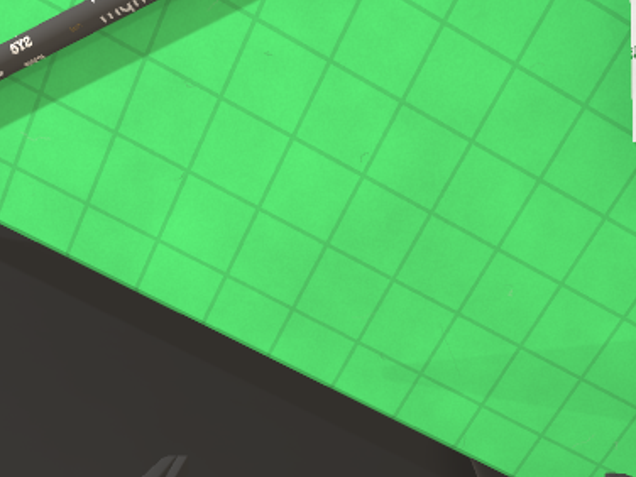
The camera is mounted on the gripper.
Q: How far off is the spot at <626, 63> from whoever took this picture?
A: 15.9 centimetres
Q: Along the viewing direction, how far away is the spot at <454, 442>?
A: 17.9 centimetres
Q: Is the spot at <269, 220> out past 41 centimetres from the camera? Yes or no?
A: no
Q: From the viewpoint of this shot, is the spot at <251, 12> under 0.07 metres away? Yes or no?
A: no
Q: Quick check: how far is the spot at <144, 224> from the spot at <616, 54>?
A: 14.7 centimetres
